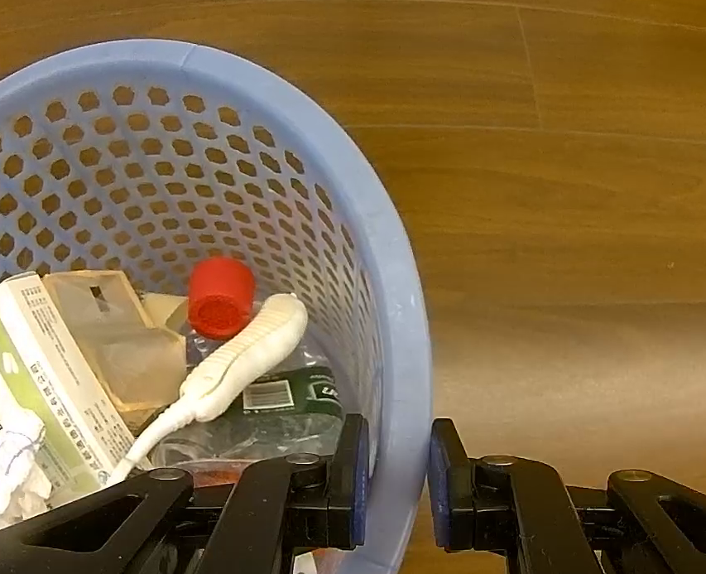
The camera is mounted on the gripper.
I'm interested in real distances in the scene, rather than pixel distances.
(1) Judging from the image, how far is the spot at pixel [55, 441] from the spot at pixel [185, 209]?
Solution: around 4.2 inches
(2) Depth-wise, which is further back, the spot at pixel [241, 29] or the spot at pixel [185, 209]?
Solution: the spot at pixel [241, 29]
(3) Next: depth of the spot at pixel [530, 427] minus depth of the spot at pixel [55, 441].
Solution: around 7.2 inches
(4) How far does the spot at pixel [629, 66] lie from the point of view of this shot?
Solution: around 19.0 inches
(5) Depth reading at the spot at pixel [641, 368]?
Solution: around 15.3 inches
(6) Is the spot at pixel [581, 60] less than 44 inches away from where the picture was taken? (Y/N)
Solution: Y
